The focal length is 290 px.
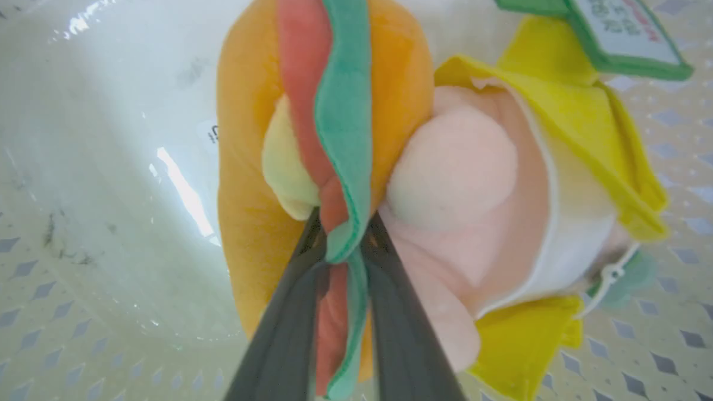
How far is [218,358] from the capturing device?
168 mm

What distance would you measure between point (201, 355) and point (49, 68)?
16.3 cm

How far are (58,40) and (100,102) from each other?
29mm

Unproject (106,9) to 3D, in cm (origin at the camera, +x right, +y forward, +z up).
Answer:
(-10.6, 11.3, 8.1)

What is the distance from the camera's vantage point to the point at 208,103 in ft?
0.451

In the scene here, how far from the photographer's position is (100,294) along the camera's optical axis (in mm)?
144

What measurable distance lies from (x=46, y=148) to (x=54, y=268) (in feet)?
0.185

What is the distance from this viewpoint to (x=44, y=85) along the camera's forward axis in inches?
4.69

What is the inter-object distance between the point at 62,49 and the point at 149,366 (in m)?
0.158

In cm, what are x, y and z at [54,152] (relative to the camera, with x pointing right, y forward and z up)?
(-14.4, 12.9, 2.3)

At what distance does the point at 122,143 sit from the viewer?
13.9 centimetres

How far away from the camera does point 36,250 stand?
123mm

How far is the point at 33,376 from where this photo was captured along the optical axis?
0.107 metres

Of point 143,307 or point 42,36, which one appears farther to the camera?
point 143,307

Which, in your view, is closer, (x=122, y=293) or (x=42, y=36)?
(x=42, y=36)

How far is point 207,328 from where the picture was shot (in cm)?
17.5

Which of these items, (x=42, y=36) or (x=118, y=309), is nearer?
(x=42, y=36)
